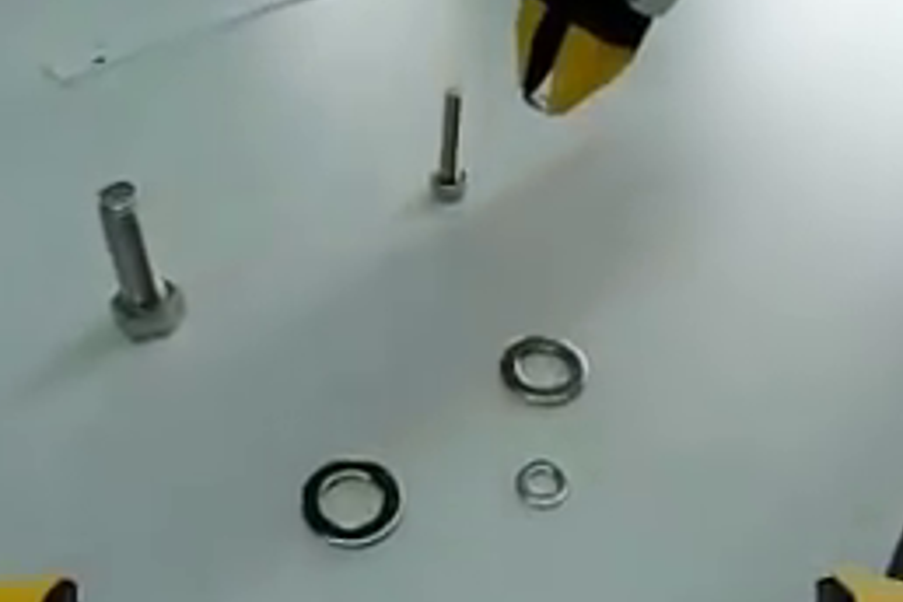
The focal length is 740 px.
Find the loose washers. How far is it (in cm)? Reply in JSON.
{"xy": [355, 502], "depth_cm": 24.5}
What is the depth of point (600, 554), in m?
0.231
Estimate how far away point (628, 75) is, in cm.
51.9
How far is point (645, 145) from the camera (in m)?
0.439
